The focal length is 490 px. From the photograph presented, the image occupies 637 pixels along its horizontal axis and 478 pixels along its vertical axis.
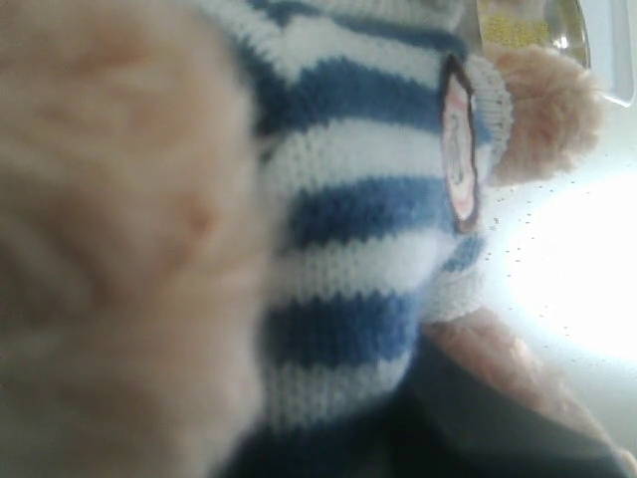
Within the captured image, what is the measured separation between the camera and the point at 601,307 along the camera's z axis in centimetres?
47.8

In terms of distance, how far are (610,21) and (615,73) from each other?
0.057 metres

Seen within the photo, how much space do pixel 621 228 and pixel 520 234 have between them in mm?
197

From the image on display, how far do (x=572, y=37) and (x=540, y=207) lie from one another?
0.502 ft

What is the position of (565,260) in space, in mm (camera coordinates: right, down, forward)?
(224, 39, 444)

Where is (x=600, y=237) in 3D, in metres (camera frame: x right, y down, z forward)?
(0.281, 0.020, 0.490)

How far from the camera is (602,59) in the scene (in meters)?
0.521

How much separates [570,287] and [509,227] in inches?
4.15

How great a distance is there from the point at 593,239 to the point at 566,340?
110 mm

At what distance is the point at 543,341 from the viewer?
1.351 ft

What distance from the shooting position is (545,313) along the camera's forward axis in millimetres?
416

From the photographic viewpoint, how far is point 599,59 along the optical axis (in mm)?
517

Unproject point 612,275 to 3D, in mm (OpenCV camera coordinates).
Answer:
(299, 59, 500)

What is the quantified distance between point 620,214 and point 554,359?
20.4 centimetres

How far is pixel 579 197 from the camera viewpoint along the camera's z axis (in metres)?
0.471

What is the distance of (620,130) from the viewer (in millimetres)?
546

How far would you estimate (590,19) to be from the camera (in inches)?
20.18

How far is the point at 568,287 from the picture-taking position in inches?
17.46
